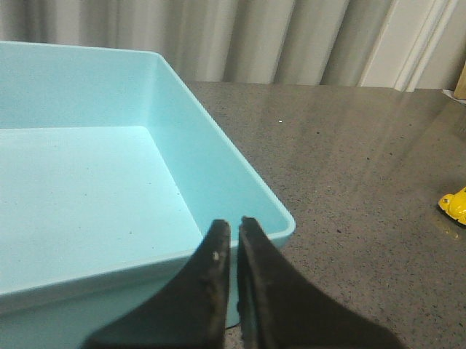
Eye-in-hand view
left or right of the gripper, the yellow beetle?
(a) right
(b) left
a

